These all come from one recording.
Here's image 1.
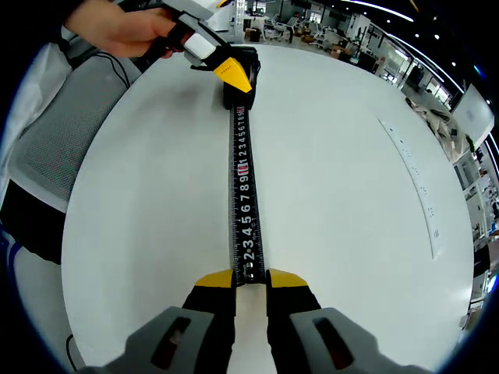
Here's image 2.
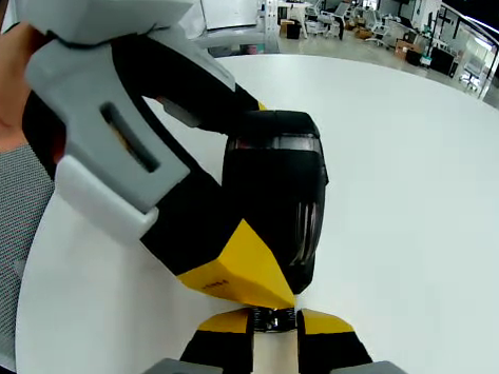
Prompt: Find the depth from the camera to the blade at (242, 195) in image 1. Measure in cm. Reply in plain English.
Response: The z-distance from the camera to the blade at (242, 195) in image 1 is 14.4 cm.

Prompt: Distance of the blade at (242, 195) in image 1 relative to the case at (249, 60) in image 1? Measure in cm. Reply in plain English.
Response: A string stretched from the case at (249, 60) in image 1 to the blade at (242, 195) in image 1 would measure 16.8 cm.

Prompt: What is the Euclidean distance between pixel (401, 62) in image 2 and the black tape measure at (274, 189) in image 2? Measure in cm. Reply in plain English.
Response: The distance from pixel (401, 62) in image 2 to the black tape measure at (274, 189) in image 2 is 424.6 cm.

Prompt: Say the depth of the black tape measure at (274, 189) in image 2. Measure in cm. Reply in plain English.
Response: The black tape measure at (274, 189) in image 2 sits 8.4 cm from the camera.

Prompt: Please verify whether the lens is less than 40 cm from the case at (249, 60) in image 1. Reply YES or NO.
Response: YES

